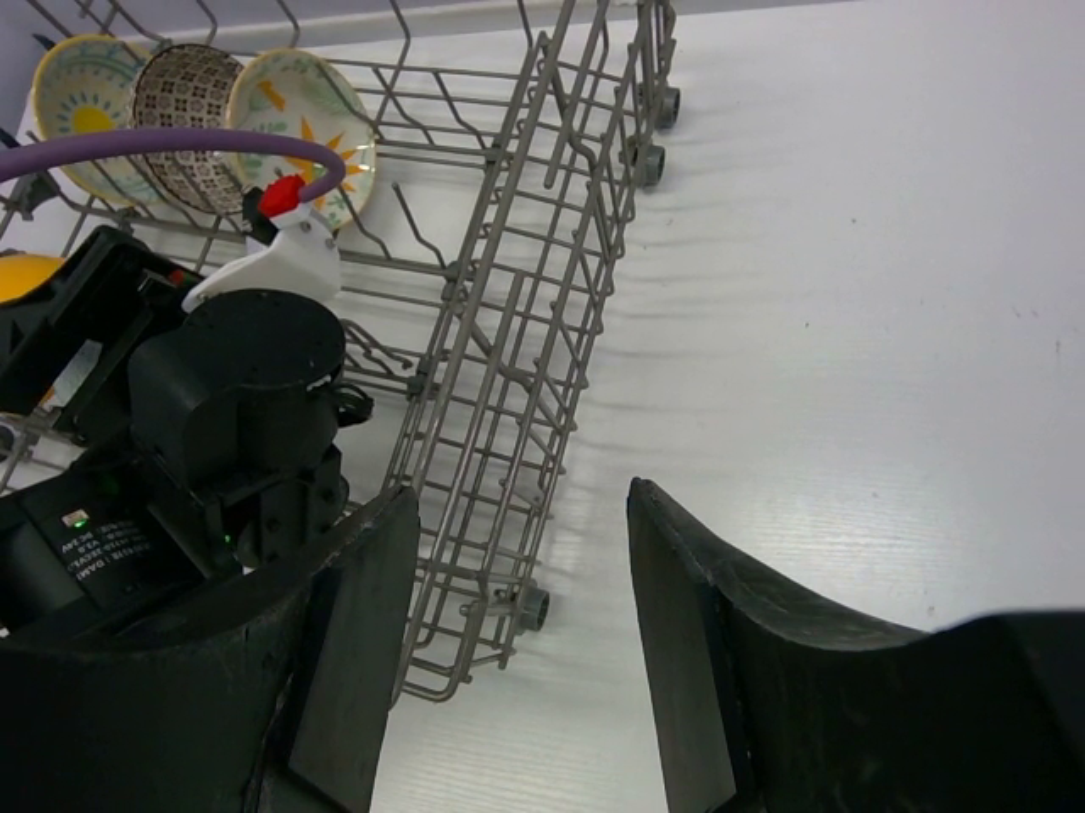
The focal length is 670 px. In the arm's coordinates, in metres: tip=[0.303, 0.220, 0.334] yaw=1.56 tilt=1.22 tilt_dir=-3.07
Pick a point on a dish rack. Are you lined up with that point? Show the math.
Dish rack: at (480, 283)
Spot straight below the gripper: (639, 596)
Offset right in the picture ≈ -0.032 m
Offset up in the picture ≈ 0.093 m
Picture right, in the arm's axes = (cos(yaw), sin(yaw)) = (cos(1.56), sin(1.56)) = (0.011, 1.000)
Picture up, in the arm's axes = (-sin(yaw), cos(yaw)) = (-1.000, 0.011)
Move = offset right × picture right + offset up × picture up = -0.032 × (0.011, 1.000) + 0.093 × (-1.000, 0.011) = (-0.093, -0.031) m
Goal = tip + move = (0.303, 0.220) + (-0.093, -0.031) = (0.210, 0.189) m
Distance to move = √((-0.093)² + (-0.031)²) = 0.098 m
Lined up (within 0.02 m)? 0.098 ≥ 0.02, so no
